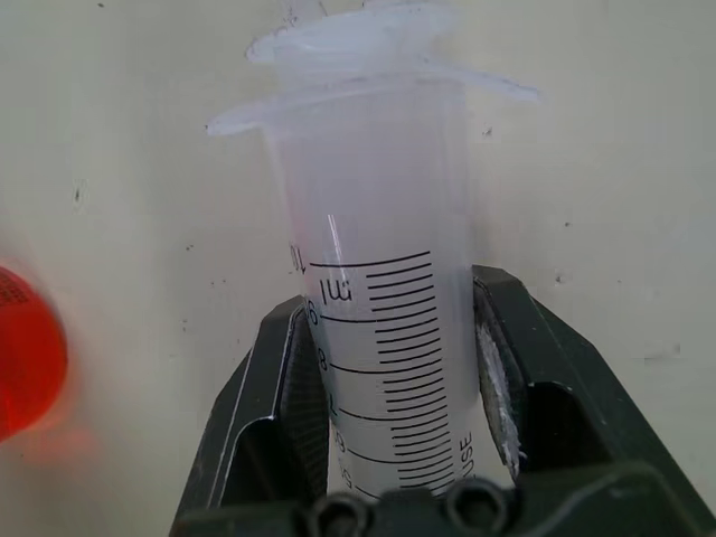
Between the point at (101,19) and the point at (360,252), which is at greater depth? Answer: point at (101,19)
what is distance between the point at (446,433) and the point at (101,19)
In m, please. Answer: 0.127
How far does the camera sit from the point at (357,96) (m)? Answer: 0.071
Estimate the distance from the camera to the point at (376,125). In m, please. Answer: 0.073
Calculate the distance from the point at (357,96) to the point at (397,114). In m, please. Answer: 0.007
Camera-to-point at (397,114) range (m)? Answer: 0.073
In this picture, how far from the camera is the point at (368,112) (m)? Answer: 0.072
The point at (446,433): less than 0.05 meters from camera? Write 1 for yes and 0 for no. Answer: 0
